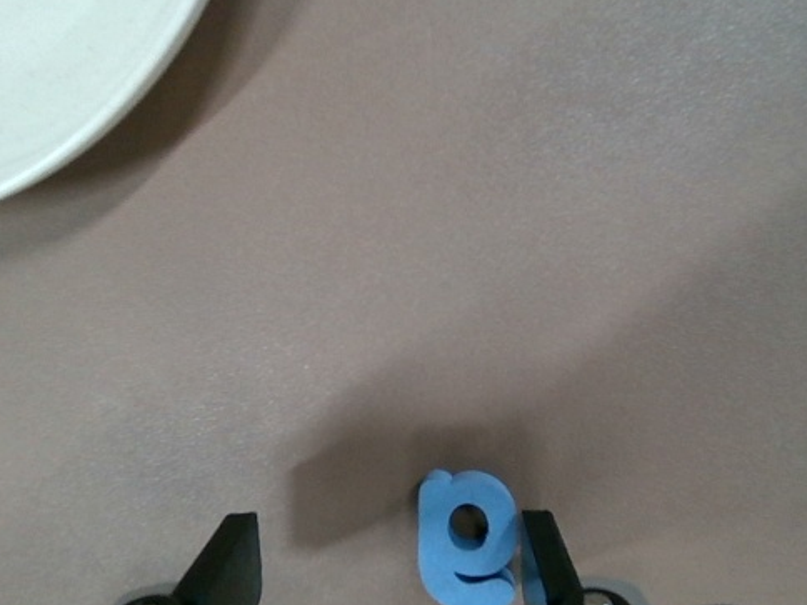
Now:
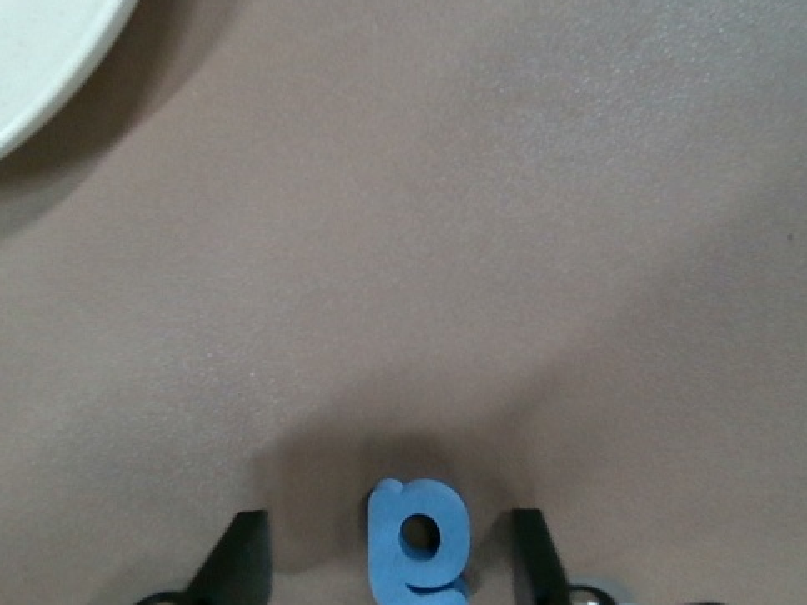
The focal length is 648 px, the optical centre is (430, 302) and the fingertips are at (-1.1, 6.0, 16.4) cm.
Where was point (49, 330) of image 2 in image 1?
[112, 322]
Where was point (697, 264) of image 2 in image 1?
[745, 261]
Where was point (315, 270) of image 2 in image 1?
[368, 266]
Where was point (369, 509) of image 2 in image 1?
[419, 499]
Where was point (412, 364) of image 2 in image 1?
[462, 357]
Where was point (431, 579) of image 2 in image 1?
[478, 568]
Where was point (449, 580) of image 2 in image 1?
[496, 570]
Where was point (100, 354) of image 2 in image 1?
[161, 345]
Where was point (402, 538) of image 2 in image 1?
[451, 527]
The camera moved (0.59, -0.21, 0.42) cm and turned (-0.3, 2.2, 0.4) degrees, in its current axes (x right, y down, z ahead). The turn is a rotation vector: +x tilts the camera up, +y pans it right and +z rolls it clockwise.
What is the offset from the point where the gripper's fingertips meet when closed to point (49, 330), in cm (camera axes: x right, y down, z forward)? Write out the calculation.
Match in image 1: (112, 322)
Lens distortion: small
With the camera's turn undone = (112, 322) rotated by (0.3, -2.2, -0.4) degrees = (81, 321)
Disparity in x = 81 - 49 = 32 px
Pixels from centre = 81 - 430 = -349 px
Depth = (focal length * move right - pixels from centre * move ahead) / disparity = (648 * 0.59 - (-349) * 0.42) / 32 = (382.32 - (-146.58)) / 32 = 528.9 / 32 = 16.5 cm
Right of the camera = (x - centre x) * depth / focal length = (49 - 430) * 16.5 / 648 = -9.7 cm
Down from the camera = (y - centre y) * depth / focal length = (330 - 302) * 16.5 / 648 = 0.7 cm
From the fingertips = (right, down, depth) - fingertips = (-9.7, 0.7, 16.5) - (-1.1, 6.0, 16.4) = (-8.6, -5.3, 0.1) cm
Between the fingers? no
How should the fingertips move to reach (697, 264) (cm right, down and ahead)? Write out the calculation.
Match in image 1: (745, 261)
Lens distortion: small
With the camera's turn undone = (745, 261) rotated by (0.3, -2.2, -0.4) degrees = (715, 256)
Disparity in x = 715 - 697 = 18 px
Pixels from centre = 715 - 430 = 285 px
Depth = (focal length * move right - pixels from centre * move ahead) / disparity = (648 * 0.59 - 285 * 0.42) / 18 = (382.32 - 119.7) / 18 = 262.62 / 18 = 14.6 cm
Right of the camera = (x - centre x) * depth / focal length = (697 - 430) * 14.6 / 648 = 6.0 cm
Down from the camera = (y - centre y) * depth / focal length = (264 - 302) * 14.6 / 648 = -0.9 cm
From the fingertips = (right, down, depth) - fingertips = (6.0, -0.9, 14.6) - (-1.1, 6.0, 16.4) = (7.1, -6.9, -1.8) cm
Between the fingers? no
